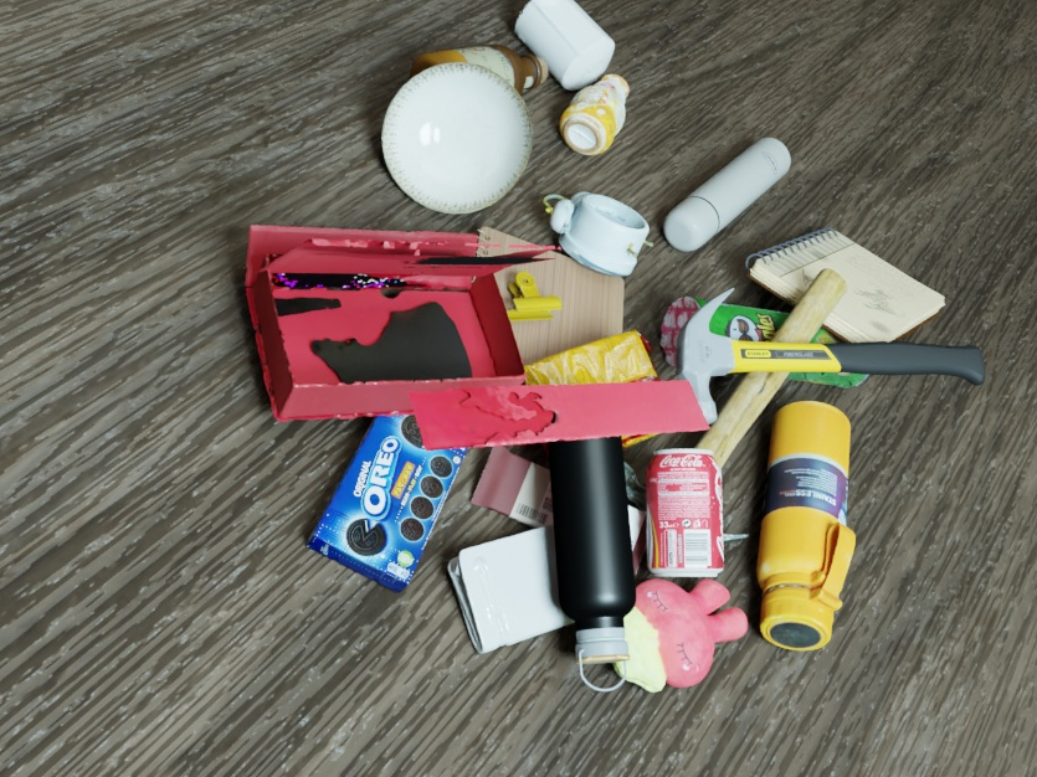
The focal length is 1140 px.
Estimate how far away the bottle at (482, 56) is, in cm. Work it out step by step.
Edges: (419, 55), (547, 75)
Physical span parallel to the image plane ≈ 13.7 cm
Apparent span = √((547 − 419)² + (75 − 55)²) = 130 px
Distance = focal length × physical span ÷ apparent span = 1140 × 13.7 ÷ 130 = 120.1 cm
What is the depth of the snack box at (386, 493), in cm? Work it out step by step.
Edges: (414, 418), (340, 563)
Physical span parallel to the image plane ≈ 13.1 cm
Apparent span = √((414 − 340)² + (563 − 418)²) = 163 px
Distance = focal length × physical span ÷ apparent span = 1140 × 13.1 ÷ 163 = 91.6 cm
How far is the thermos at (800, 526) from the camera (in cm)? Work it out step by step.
Edges: (822, 402), (795, 651)
Physical span parallel to the image plane ≈ 22.9 cm
Apparent span = √((822 − 795)² + (651 − 402)²) = 250 px
Distance = focal length × physical span ÷ apparent span = 1140 × 22.9 ÷ 250 = 104.4 cm
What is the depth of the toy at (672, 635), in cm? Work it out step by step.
Edges: (624, 628), (748, 628)
Physical span parallel to the image plane ≈ 10.3 cm
Apparent span = 748 − 624 = 124 px
Distance = focal length × physical span ÷ apparent span = 1140 × 10.3 ÷ 124 = 94.7 cm
